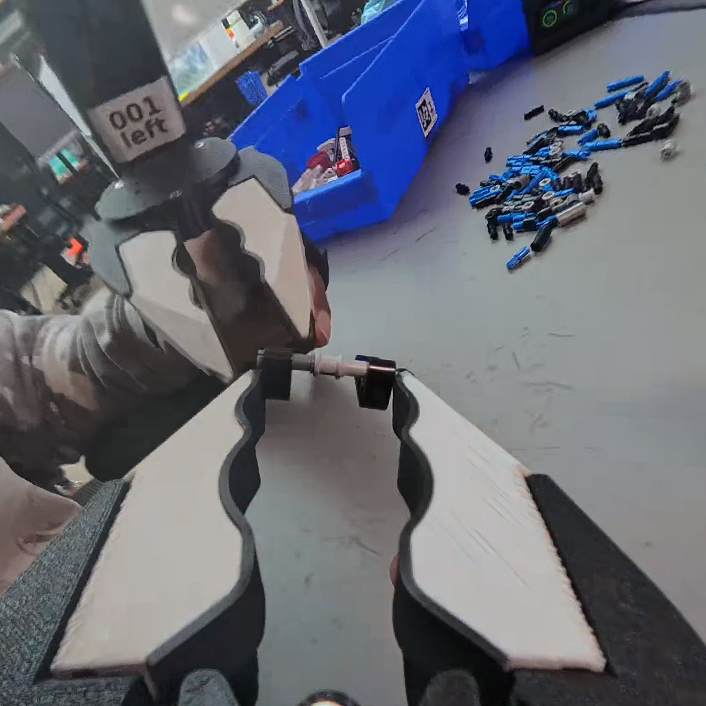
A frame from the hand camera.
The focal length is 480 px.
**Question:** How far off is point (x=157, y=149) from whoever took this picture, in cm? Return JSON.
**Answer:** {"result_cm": 26}

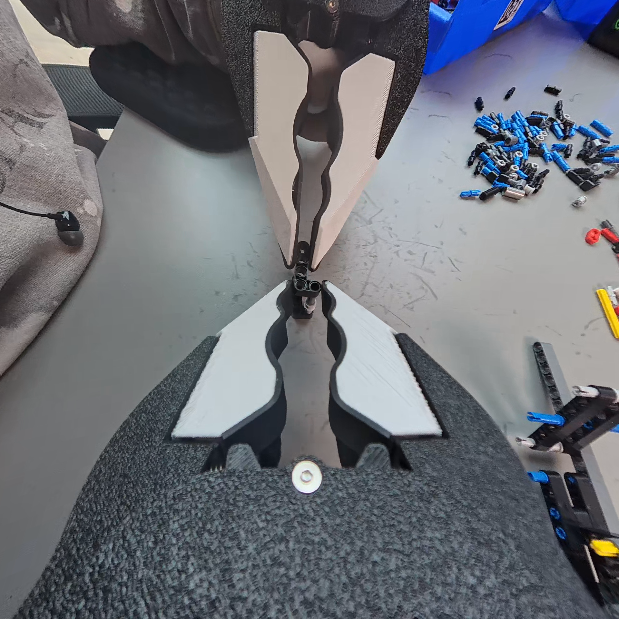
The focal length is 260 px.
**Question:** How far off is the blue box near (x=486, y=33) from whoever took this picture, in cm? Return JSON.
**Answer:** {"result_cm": 30}

